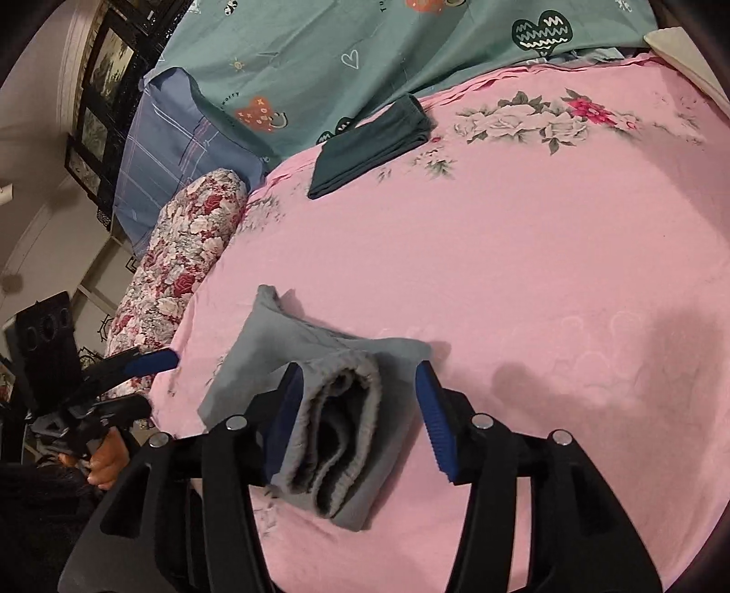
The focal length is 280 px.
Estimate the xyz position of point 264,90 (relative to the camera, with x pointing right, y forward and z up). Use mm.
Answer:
(-256, 566, 551)

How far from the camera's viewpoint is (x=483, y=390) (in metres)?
0.151

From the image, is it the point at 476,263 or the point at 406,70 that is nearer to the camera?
the point at 476,263

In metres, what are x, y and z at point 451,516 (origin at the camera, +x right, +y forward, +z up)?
(0.048, 0.110, -0.116)

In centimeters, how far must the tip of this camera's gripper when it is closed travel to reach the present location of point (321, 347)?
10.6

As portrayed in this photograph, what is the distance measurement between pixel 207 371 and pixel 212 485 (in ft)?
1.298

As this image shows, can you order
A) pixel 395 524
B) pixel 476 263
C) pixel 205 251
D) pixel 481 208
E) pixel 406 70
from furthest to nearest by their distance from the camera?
1. pixel 205 251
2. pixel 406 70
3. pixel 481 208
4. pixel 476 263
5. pixel 395 524

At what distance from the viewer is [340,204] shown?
1.423 ft

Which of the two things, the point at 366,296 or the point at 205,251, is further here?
the point at 205,251

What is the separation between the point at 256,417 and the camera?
0.268ft

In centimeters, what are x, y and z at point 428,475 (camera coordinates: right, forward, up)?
(3.8, 13.4, -10.1)

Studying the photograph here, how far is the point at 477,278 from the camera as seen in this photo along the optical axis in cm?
20.5

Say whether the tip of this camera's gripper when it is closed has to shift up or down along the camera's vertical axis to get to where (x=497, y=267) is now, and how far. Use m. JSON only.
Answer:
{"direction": "up", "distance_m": 0.060}

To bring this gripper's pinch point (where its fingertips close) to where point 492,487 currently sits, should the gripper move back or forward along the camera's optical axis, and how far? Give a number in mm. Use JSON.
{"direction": "back", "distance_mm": 77}

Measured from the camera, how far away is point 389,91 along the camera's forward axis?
50.5cm

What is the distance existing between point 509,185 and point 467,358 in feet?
0.604

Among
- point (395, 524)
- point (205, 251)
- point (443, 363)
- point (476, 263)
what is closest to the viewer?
point (395, 524)

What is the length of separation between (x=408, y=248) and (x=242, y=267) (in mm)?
409

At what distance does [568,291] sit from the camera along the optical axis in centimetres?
15.1

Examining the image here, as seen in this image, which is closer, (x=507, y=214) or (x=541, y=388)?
(x=541, y=388)

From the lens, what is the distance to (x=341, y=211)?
416 mm

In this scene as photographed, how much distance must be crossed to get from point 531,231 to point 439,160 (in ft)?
0.638

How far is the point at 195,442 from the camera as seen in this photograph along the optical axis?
66mm

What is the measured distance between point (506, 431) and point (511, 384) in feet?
0.268

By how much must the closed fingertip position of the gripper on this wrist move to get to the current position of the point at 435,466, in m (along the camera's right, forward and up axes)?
(0.041, 0.006, -0.059)

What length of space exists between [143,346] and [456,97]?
0.910m

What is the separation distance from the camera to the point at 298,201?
56.6 centimetres
